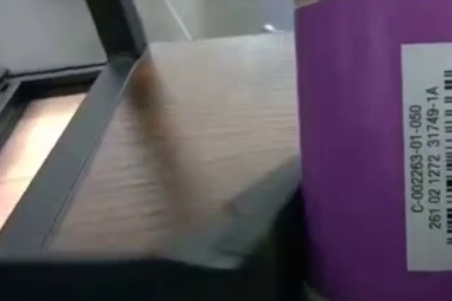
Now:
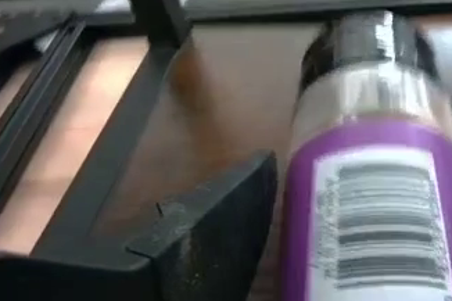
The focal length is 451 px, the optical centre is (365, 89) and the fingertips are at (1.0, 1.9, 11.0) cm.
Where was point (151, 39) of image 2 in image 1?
[110, 50]
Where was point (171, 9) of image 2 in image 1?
[130, 17]
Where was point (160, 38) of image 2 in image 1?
[118, 49]
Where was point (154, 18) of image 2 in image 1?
[112, 28]
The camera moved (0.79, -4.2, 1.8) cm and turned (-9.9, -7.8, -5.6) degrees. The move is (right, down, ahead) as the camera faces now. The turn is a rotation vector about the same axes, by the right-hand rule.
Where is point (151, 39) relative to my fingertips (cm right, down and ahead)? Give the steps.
In image 1: (110, 50)
Lens distortion: small
With the camera's turn undone = (110, 50) rotated by (9.9, 7.8, 5.6) degrees = (187, -47)
Parallax in y = -47 − 39 = -86 px
Pixels from centre = -47 − 89 = -136 px
Depth = (focal length × move down − pixels from centre × move ahead) ÷ parallax = (451 × (-4.2) − (-136) × 1.8) ÷ (-86) = (-1894.2 − (-244.8)) ÷ (-86) = -1649.4 ÷ (-86) = 19.2 cm
Right of the camera = (x − centre x) × depth ÷ focal length = (151 − 365) × 19.2 ÷ 451 = -9.1 cm
Down from the camera = (y − centre y) × depth ÷ focal length = (39 − 89) × 19.2 ÷ 451 = -2.1 cm
From the fingertips = (right, down, depth) − fingertips = (-9.1, -2.1, 19.2) − (1.0, 1.9, 11.0) = (-10.1, -4.0, 8.2) cm
Between the fingers? no
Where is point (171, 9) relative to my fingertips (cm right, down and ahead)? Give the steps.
In image 1: (130, 17)
Lens distortion: small
With the camera's turn undone = (130, 17) rotated by (9.9, 7.8, 5.6) degrees = (206, -79)
Parallax in y = -79 − 9 = -88 px
Pixels from centre = -79 − 89 = -168 px
Depth = (focal length × move down − pixels from centre × move ahead) ÷ parallax = (451 × (-4.2) − (-168) × 1.8) ÷ (-88) = (-1894.2 − (-302.4)) ÷ (-88) = -1591.8 ÷ (-88) = 18.1 cm
Right of the camera = (x − centre x) × depth ÷ focal length = (171 − 365) × 18.1 ÷ 451 = -7.8 cm
Down from the camera = (y − centre y) × depth ÷ focal length = (9 − 89) × 18.1 ÷ 451 = -3.2 cm
From the fingertips = (right, down, depth) − fingertips = (-7.8, -3.2, 18.1) − (1.0, 1.9, 11.0) = (-8.8, -5.1, 7.1) cm
Between the fingers? no
